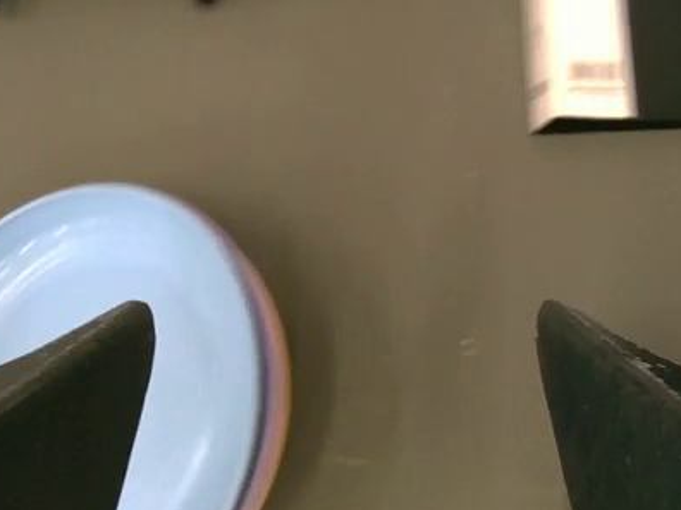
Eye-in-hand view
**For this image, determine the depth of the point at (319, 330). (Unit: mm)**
around 332 millimetres

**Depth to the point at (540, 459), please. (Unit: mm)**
around 295 millimetres

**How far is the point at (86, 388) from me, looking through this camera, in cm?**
around 11.4 centimetres

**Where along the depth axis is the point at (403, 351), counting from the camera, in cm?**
around 32.0 centimetres

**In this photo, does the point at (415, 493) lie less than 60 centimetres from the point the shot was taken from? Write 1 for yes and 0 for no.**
1

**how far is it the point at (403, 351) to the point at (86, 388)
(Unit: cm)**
around 22.0 centimetres

